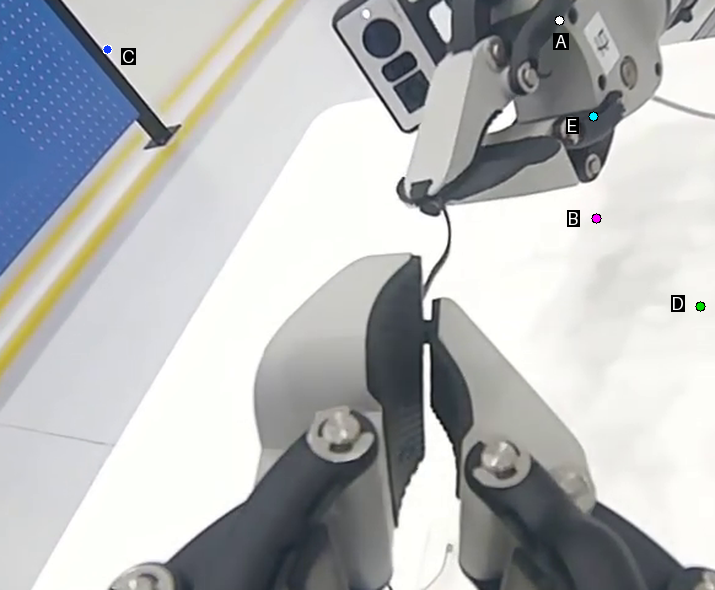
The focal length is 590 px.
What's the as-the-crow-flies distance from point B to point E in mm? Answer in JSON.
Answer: {"result_mm": 244}
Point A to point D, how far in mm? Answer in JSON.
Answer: {"result_mm": 234}
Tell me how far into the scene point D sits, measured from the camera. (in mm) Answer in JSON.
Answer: {"result_mm": 332}
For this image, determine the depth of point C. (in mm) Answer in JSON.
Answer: {"result_mm": 2423}
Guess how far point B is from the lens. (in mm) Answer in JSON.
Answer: {"result_mm": 412}
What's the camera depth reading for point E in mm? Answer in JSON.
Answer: {"result_mm": 187}
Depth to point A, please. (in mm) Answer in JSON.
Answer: {"result_mm": 170}
